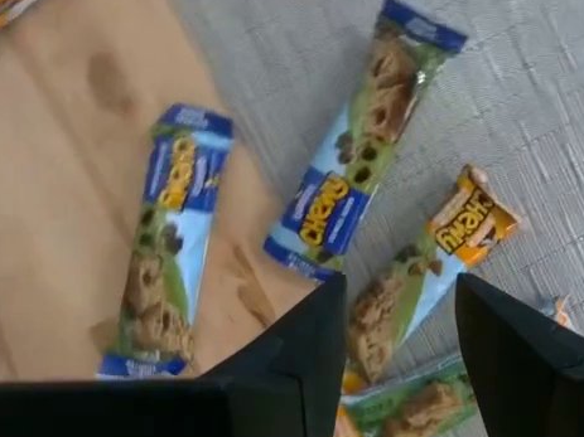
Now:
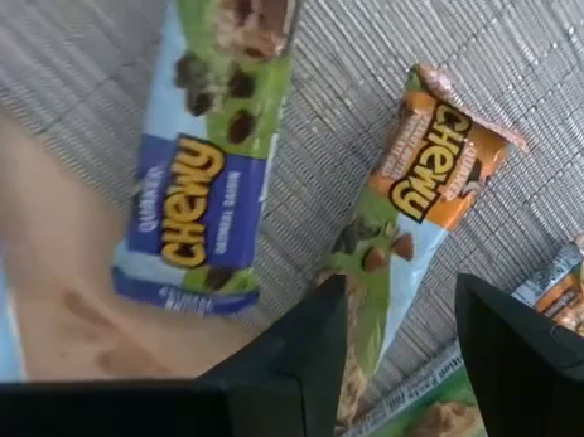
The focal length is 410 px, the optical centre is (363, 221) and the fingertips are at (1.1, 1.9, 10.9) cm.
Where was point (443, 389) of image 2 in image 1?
[442, 374]
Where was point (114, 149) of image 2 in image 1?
[290, 172]
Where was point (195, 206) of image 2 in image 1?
[325, 211]
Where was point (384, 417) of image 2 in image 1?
[397, 382]
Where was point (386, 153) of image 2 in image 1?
[439, 209]
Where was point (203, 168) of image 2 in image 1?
[337, 191]
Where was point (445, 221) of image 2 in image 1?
[467, 259]
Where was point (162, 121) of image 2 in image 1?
[321, 162]
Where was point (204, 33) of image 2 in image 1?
[358, 124]
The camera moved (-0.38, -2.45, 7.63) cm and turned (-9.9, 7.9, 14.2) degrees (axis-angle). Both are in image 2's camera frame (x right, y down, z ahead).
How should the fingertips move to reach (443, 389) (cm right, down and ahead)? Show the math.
In image 1: (442, 374)
Lens distortion: small
Corrected for the turn = (442, 374) rotated by (9.9, -7.9, -14.2) degrees = (407, 280)
Disparity in y = 280 − 389 = -109 px
Pixels from centre = 280 − 221 = 59 px
Depth = (focal length × move down − pixels from centre × move ahead) / disparity = (410 × (-2.45) − 59 × 7.63) / (-109) = (-1004.5 − 450.17) / (-109) = -1454.67 / (-109) = 13.3 cm
Right of the camera = (x − centre x) × depth / focal length = (443 − 363) × 13.3 / 410 = 2.6 cm
Down from the camera = (y − centre y) × depth / focal length = (389 − 221) × 13.3 / 410 = 5.4 cm
Offset = (right, down, depth) − fingertips = (2.6, 5.4, 13.3) − (1.1, 1.9, 10.9) = (1.5, 3.5, 2.4) cm
Between the fingers? no
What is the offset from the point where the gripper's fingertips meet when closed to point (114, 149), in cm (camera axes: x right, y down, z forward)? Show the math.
In image 1: (290, 172)
Lens distortion: small
Corrected for the turn = (290, 172) rotated by (9.9, -7.9, -14.2) degrees = (207, 124)
Disparity in x = 207 − 114 = 93 px
Pixels from centre = 207 − 363 = -156 px
Depth = (focal length × move right − pixels from centre × move ahead) / disparity = (410 × (-0.38) − (-156) × 7.63) / 93 = (-155.8 − (-1190.28)) / 93 = 1034.48 / 93 = 11.1 cm
Right of the camera = (x − centre x) × depth / focal length = (114 − 363) × 11.1 / 410 = -6.7 cm
Down from the camera = (y − centre y) × depth / focal length = (149 − 221) × 11.1 / 410 = -1.9 cm
Offset = (right, down, depth) − fingertips = (-6.7, -1.9, 11.1) − (1.1, 1.9, 10.9) = (-7.8, -3.8, 0.2) cm
Between the fingers? no
